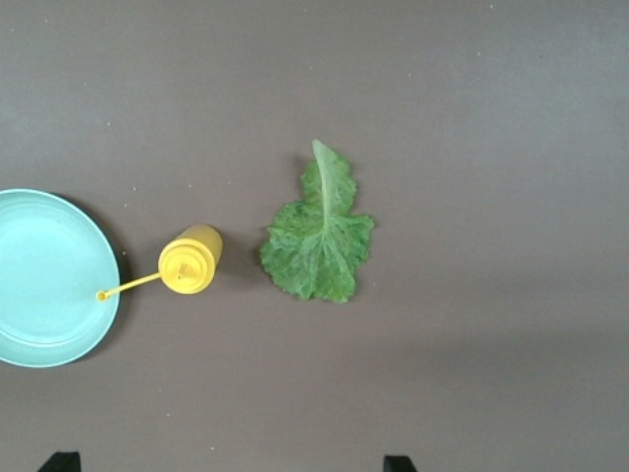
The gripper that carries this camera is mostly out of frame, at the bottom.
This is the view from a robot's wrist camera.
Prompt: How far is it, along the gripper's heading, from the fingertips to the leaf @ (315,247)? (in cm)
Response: 39.4 centimeters or so.

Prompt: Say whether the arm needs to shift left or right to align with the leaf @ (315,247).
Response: From what I can see, right.

